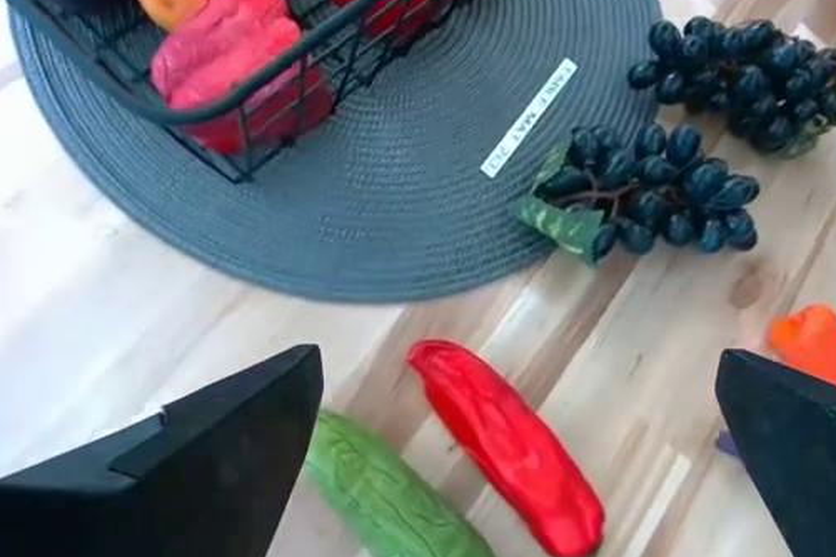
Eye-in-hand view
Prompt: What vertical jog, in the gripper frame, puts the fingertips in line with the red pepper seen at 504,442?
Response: 101 millimetres down.

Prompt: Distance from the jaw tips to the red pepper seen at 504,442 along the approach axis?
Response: 114 millimetres.

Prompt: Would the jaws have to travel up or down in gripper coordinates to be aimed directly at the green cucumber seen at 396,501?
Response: Down.

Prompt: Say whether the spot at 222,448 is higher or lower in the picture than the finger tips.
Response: Lower.

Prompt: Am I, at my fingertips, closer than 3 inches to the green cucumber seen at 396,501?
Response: No.

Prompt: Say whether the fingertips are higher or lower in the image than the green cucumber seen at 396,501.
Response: Higher.

